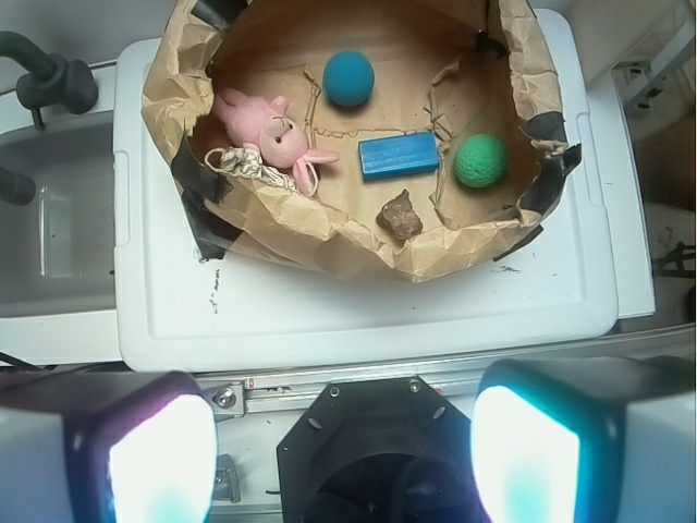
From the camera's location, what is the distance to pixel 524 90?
19.6 centimetres

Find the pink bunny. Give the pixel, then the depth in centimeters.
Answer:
(271, 133), 26.1 centimeters

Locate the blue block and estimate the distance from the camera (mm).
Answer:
(399,155), 285 mm

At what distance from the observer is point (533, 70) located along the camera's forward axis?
0.194m

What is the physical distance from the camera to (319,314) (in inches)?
11.40

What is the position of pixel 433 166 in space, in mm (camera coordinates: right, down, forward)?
(83, -81, 287)

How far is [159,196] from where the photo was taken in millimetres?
298

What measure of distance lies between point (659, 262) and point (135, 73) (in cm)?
49.4

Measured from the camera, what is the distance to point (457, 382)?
28.4 cm

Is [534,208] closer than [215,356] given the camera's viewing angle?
Yes

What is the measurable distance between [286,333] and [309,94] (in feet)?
0.660

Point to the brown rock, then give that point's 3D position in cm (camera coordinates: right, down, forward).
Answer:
[401,215], at (5.3, -3.9, 27.0)

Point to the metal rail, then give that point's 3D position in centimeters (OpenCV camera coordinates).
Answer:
[294,389], at (-2.9, 9.8, 28.5)

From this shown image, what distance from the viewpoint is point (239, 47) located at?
0.935ft

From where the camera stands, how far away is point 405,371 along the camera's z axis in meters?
0.285

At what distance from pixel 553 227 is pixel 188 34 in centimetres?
30.2

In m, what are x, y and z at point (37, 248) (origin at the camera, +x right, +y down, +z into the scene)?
(-0.261, -0.016, 0.302)

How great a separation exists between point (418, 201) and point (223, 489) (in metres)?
0.278

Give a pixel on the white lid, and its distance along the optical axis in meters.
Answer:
[361, 312], 0.289 meters

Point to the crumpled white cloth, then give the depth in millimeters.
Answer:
(248, 163), 257 millimeters

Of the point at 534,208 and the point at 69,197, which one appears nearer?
the point at 534,208

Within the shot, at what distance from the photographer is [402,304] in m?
0.289
